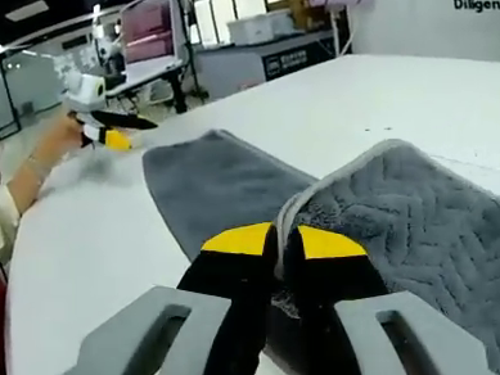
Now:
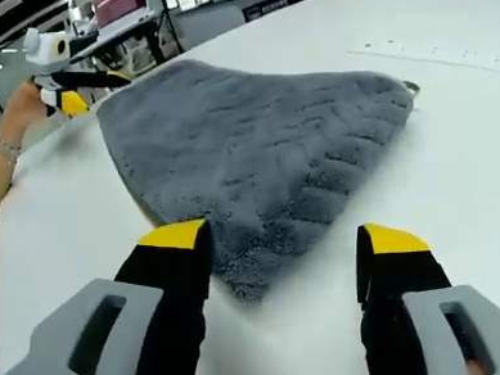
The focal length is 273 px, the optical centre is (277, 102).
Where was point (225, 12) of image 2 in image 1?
[245, 57]
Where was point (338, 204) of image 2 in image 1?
hidden
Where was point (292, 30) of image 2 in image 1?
[306, 99]
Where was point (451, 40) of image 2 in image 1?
[443, 128]
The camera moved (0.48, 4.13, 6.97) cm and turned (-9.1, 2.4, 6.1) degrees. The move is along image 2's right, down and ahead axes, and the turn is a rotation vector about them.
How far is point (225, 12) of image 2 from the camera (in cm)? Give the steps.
Match in image 1: (245, 57)
Lens distortion: too large to triangulate
Estimated depth ≈ 224.4 cm
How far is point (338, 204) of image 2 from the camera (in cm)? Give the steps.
Match in image 1: hidden, so can't triangulate
Estimated depth ≈ 14.1 cm
